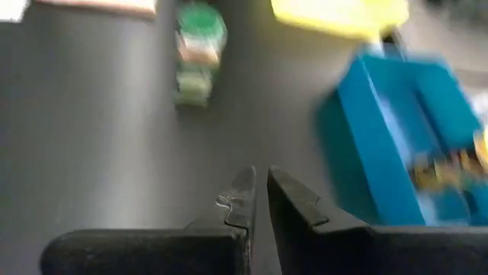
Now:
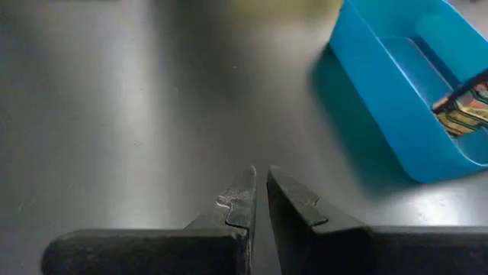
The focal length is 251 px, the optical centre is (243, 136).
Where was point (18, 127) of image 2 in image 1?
[60, 143]
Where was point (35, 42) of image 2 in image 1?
[77, 60]
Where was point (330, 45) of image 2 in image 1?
[337, 91]
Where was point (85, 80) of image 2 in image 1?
[118, 104]
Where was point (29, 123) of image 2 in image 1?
[69, 141]
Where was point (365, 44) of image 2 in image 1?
[368, 104]
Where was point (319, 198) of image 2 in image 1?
on the gripper
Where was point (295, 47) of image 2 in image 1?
[306, 90]
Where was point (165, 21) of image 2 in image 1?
hidden
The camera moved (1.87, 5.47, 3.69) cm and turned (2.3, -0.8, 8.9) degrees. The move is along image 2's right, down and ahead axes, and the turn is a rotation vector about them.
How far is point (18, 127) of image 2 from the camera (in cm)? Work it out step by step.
Same point in image 1: (60, 143)
Lens distortion: small
Corrected for the turn = (60, 143) rotated by (-2.3, 0.8, -8.9) degrees = (69, 181)
Shift in y = 181 - 127 = 54 px
Pixels from centre = 181 - 136 = 45 px
Depth = (focal length * move down - pixels from centre * move ahead) / shift = (251 * 5.47 - 45 * 3.69) / 54 = (1372.97 - 166.05) / 54 = 1206.92 / 54 = 22.4 cm
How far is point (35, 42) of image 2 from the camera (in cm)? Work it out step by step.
Same point in image 1: (77, 60)
Lens distortion: small
Corrected for the turn = (77, 60) rotated by (-2.3, 0.8, -8.9) degrees = (75, 97)
Shift in y = 97 - 42 = 55 px
Pixels from centre = 97 - 136 = -39 px
Depth = (focal length * move down - pixels from centre * move ahead) / shift = (251 * 5.47 - (-39) * 3.69) / 55 = (1372.97 - (-143.91)) / 55 = 1516.88 / 55 = 27.6 cm
